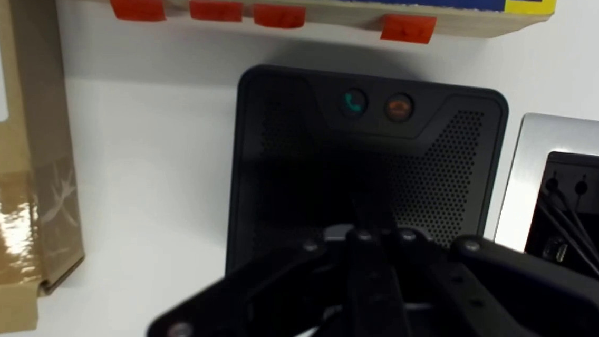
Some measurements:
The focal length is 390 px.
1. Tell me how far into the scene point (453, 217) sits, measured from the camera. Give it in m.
Roughly 0.176 metres
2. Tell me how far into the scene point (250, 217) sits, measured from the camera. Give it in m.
Roughly 0.166 metres
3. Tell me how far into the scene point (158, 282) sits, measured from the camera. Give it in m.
Roughly 0.248 metres
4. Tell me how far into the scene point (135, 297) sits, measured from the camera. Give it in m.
Roughly 0.249 metres
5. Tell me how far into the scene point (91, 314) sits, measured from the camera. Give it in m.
Roughly 0.249 metres
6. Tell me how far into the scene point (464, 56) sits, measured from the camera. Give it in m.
Roughly 0.234 metres
